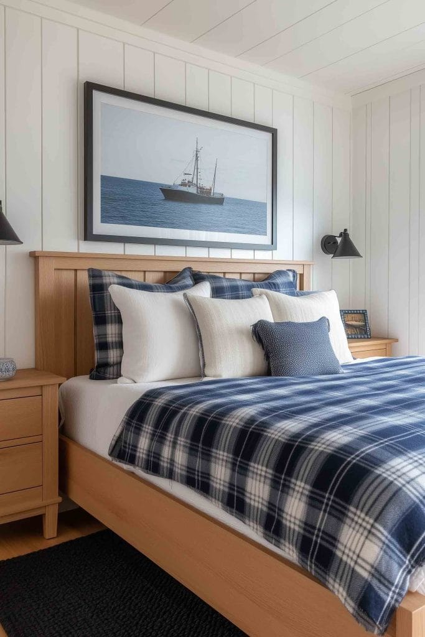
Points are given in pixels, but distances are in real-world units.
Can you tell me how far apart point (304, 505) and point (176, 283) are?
161 cm

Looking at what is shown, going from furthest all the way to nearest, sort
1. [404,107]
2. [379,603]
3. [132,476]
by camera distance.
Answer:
[404,107] → [132,476] → [379,603]

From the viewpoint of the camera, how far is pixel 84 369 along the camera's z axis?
2.65 meters

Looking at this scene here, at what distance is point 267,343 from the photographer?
2.31 meters

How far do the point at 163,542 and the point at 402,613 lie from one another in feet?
2.91

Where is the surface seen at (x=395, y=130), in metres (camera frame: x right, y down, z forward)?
(1.21, -1.25, 3.64)

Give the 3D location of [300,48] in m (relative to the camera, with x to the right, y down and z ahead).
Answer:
(0.50, -1.52, 3.08)

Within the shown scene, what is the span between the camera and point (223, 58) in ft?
10.4

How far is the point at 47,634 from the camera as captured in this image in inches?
64.7

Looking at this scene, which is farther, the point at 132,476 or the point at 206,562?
the point at 132,476

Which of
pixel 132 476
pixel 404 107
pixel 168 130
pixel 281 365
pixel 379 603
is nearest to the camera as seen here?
pixel 379 603

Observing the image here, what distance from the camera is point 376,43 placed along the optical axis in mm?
3025

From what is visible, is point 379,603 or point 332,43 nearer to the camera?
point 379,603

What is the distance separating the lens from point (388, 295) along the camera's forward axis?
3740 mm

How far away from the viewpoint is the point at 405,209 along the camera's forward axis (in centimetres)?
360

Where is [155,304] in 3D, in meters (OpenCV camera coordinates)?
(-0.24, -0.06, 2.36)

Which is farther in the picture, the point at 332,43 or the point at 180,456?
the point at 332,43

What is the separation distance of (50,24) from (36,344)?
149 cm

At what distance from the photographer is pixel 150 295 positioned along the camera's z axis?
2396mm

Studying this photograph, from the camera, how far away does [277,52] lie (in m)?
3.14

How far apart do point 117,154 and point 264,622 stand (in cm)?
218

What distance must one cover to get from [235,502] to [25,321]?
1.47 metres

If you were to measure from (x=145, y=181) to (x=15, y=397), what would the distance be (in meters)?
1.31
